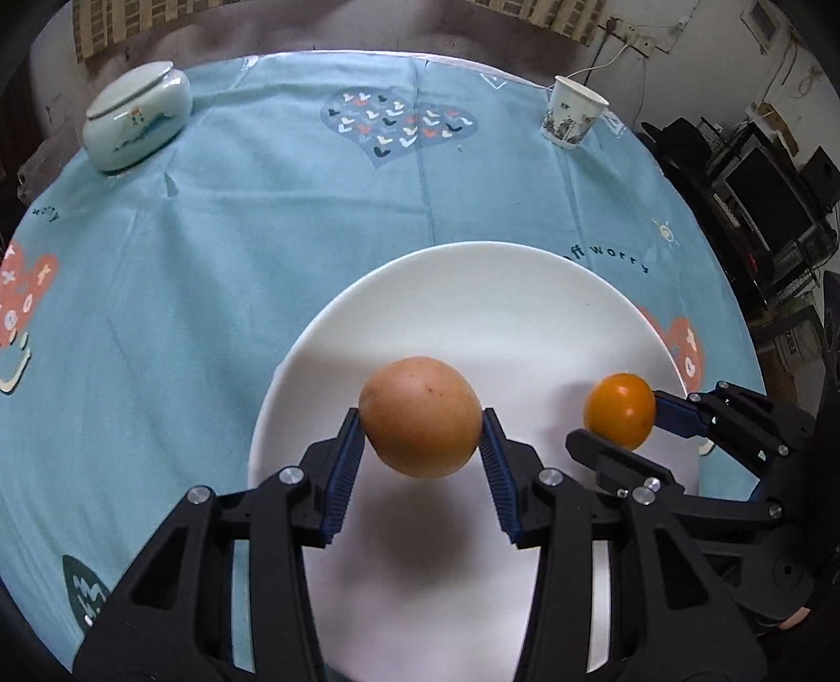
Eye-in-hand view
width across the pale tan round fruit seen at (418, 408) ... 4.0 cm.
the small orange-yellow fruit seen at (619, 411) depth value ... 11.7 cm.
